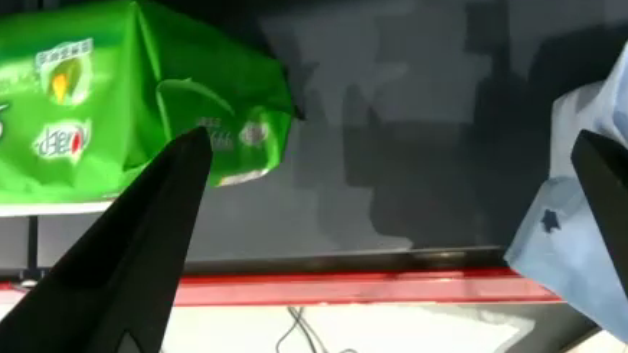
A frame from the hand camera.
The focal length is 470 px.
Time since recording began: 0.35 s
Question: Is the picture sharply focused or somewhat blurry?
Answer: Somewhat blurry

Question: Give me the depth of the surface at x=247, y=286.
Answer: 247 mm

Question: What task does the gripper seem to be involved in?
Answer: Possibly picking up or tidying items

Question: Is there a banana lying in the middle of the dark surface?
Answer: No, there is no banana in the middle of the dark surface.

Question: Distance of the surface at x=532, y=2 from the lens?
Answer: 210 mm

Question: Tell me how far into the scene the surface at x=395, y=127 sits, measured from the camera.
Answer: 227 mm

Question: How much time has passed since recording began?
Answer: 0.35 s

